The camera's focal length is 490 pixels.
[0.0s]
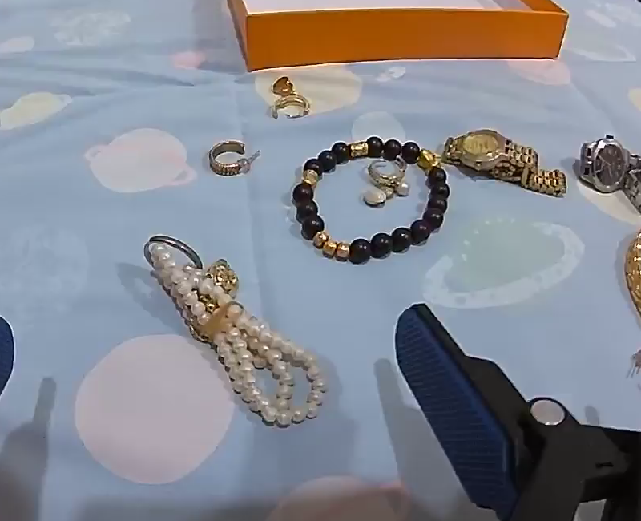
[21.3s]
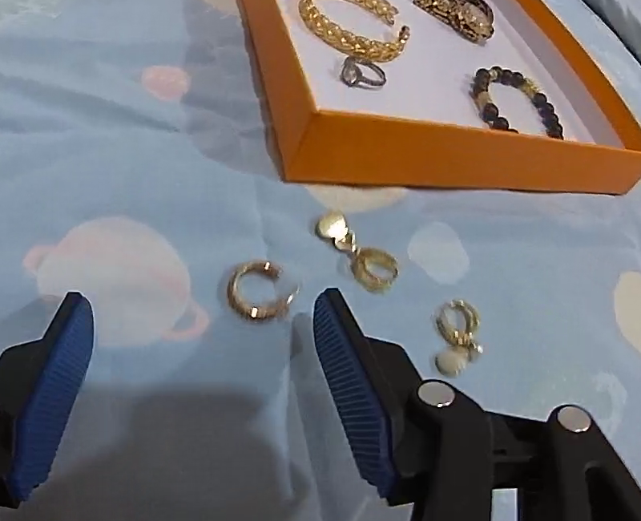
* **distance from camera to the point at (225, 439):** 4.6 inches
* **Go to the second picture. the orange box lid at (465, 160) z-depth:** 6.8 inches
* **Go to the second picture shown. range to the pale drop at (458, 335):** 6.2 inches
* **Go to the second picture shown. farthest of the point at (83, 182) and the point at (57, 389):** the point at (83, 182)
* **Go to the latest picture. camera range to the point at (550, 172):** 7.7 inches
